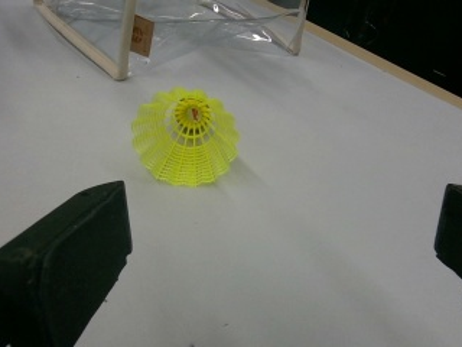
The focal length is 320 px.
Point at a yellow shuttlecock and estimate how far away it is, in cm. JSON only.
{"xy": [186, 135], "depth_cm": 23.0}
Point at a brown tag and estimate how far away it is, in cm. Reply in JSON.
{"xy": [143, 25], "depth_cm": 26.9}
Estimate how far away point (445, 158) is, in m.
0.283
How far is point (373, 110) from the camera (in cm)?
32.5
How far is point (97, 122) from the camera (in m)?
0.243
